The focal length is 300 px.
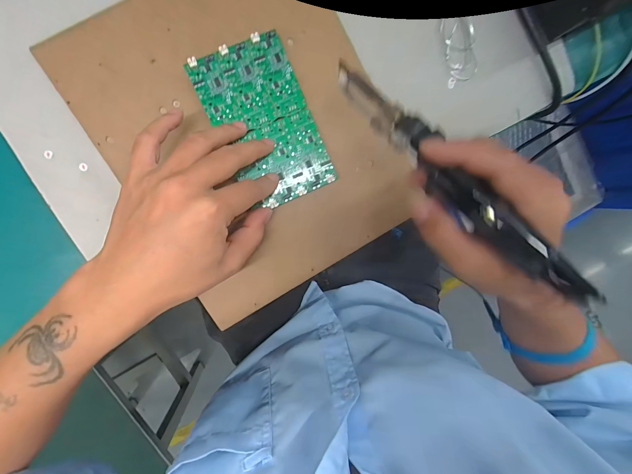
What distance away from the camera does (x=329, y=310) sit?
1.307ft

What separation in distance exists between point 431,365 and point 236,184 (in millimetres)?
272

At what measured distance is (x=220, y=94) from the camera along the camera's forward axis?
0.256 meters

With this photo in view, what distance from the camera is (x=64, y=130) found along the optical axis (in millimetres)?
251

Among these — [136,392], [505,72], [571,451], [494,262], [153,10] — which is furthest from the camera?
[136,392]

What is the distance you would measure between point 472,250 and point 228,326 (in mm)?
221

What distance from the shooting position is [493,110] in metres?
0.292

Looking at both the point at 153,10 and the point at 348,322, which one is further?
the point at 348,322

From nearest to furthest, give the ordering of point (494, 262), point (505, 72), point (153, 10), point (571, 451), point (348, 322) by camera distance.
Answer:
point (494, 262) → point (571, 451) → point (153, 10) → point (505, 72) → point (348, 322)

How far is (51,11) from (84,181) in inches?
5.25

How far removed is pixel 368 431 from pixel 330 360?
9.1 centimetres

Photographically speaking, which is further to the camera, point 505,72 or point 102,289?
point 505,72

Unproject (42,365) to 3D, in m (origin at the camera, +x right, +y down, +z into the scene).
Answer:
(-0.175, 0.082, 0.192)

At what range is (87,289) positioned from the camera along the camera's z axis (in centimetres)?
19.1

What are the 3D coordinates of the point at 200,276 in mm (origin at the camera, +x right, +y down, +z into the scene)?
(-80, 27, 207)

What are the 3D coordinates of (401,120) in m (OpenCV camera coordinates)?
(0.057, -0.077, 0.200)

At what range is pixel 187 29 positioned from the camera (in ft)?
0.834

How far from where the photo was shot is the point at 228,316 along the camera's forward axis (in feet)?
0.941

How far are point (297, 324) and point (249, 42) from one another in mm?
328

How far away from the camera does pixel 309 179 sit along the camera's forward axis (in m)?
0.273

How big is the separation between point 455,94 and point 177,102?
0.840ft

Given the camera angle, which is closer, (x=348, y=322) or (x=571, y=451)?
(x=571, y=451)

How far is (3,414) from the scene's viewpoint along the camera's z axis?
7.63 inches
